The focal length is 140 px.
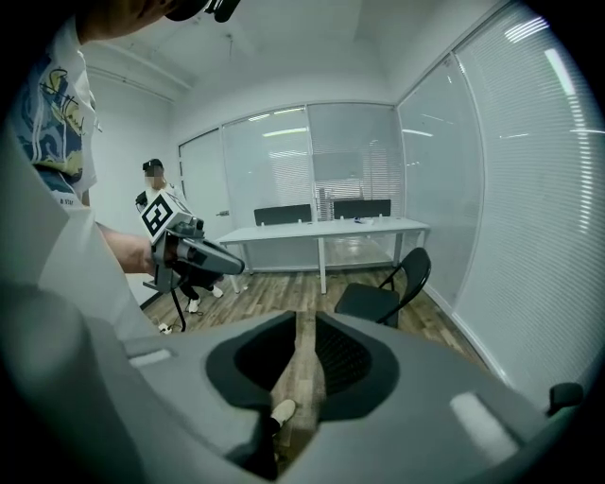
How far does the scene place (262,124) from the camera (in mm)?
1601

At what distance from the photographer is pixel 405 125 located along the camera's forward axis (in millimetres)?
1293

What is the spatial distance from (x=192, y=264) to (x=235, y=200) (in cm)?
206.5

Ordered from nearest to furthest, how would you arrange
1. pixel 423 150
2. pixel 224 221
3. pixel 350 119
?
pixel 423 150 → pixel 350 119 → pixel 224 221

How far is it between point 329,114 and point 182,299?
10.672 ft

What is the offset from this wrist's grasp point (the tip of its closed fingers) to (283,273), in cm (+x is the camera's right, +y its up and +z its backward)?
(-32.1, -44.1, -206.8)

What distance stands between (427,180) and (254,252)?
2503mm

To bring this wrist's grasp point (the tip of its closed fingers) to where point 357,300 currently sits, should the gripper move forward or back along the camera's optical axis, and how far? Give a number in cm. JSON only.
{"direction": "forward", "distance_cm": 80.4}

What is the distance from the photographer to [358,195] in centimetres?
179.2

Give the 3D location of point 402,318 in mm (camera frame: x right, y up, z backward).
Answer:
(915, -711, -1080)

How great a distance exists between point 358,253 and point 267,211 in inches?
58.08

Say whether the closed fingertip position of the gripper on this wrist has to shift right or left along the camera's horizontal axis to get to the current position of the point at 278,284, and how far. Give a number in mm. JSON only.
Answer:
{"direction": "left", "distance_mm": 351}

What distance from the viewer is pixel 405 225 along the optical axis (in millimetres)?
1364

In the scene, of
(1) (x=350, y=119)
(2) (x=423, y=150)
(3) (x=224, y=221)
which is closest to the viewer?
(2) (x=423, y=150)

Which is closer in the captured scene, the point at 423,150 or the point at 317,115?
the point at 423,150

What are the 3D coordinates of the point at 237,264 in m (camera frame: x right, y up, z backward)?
(-0.104, -0.035, -0.209)

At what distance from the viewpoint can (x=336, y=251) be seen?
2.089 meters

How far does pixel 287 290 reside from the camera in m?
1.748

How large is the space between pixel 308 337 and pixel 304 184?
68.55 inches

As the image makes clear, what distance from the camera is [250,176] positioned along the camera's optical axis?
1834 millimetres

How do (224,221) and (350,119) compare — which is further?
(224,221)

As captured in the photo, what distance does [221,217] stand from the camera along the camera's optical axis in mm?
2062

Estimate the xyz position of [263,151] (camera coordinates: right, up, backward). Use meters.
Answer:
(-0.561, 1.241, -1.722)

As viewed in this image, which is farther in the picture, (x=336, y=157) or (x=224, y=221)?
(x=224, y=221)

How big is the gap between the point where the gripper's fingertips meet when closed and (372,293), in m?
1.037

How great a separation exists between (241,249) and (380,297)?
6.515 ft

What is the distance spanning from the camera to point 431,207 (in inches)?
47.90
